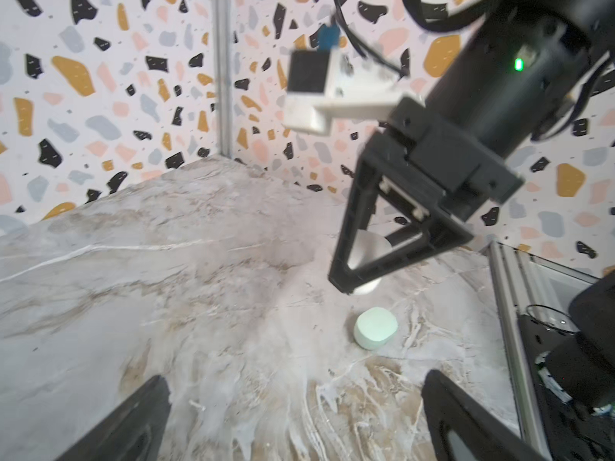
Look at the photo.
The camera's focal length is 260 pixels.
| closest between the spot at pixel x=94, y=23 and the spot at pixel x=328, y=98 | spot at pixel x=328, y=98 |
| camera range to the spot at pixel x=521, y=306 (millimetres) | 441 |
| distance from camera to the spot at pixel x=255, y=170 (millimetres) | 684 |
| farther one between the spot at pixel x=363, y=367 and the spot at pixel x=479, y=189 | spot at pixel x=363, y=367 |
| the spot at pixel x=273, y=304 depth value (millimetres) | 353 |
